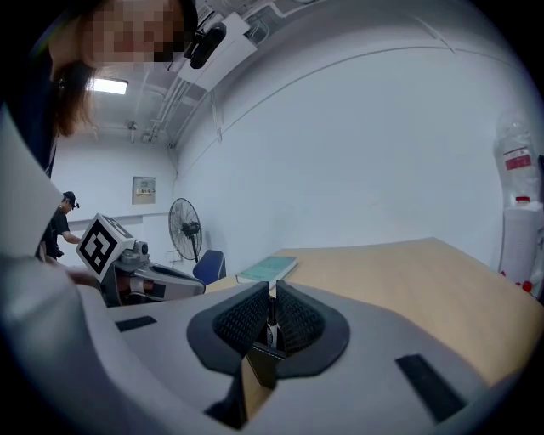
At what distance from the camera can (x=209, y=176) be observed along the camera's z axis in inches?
59.08

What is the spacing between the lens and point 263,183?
1.022 m

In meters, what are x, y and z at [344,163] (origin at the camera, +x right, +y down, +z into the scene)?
(0.433, -0.321, 0.674)

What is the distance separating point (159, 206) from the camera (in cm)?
204.8

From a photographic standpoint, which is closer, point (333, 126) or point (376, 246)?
point (376, 246)

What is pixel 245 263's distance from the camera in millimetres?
1241

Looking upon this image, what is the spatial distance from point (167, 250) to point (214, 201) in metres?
1.792

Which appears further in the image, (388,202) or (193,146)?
(193,146)

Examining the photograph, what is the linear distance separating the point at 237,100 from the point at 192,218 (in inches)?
60.28

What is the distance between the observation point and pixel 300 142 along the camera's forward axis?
2.669 ft

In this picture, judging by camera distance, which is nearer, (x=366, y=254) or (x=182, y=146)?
(x=366, y=254)

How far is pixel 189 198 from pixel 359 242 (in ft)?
7.611

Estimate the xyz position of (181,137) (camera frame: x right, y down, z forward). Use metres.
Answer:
(-1.833, -1.618, 2.018)

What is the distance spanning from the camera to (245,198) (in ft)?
3.797

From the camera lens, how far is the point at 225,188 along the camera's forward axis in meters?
1.317

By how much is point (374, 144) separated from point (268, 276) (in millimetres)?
882

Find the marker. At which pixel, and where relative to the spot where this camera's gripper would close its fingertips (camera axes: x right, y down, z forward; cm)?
(272,308), offset (0.7, 2.4, -1.2)

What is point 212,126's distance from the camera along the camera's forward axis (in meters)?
1.421
